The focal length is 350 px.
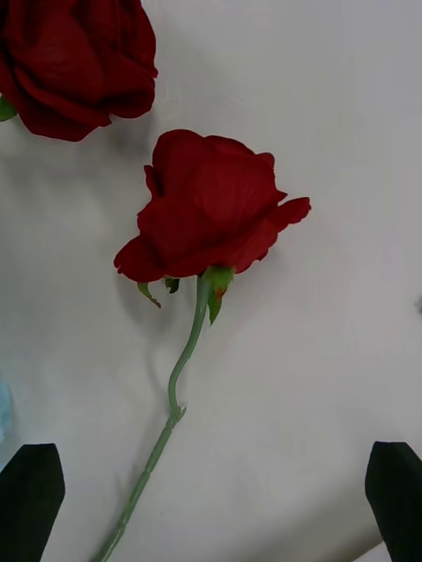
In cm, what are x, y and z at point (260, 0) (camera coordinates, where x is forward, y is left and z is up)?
(20.9, -3.0, 17.1)

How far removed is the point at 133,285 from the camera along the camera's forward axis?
7.91 inches

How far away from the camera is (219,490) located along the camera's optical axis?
20.4 centimetres

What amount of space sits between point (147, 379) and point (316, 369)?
0.101 metres

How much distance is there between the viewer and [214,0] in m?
0.206

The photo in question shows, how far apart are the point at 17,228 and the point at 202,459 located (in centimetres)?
17.2

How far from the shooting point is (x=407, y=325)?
21.5 cm

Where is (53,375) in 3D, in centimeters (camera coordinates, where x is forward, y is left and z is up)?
(19.6, 9.0, -5.4)

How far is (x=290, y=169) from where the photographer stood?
0.210 m

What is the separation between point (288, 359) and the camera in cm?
20.9

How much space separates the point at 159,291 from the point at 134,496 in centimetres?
12.1

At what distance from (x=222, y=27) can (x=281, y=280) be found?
0.513ft

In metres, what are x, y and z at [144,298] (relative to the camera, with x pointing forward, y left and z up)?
(0.201, 0.038, -0.010)

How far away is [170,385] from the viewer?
0.660 ft

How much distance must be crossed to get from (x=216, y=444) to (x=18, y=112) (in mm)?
206

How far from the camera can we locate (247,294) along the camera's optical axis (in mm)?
207

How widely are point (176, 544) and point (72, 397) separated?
0.353ft

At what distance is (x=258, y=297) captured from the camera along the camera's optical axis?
0.680 ft
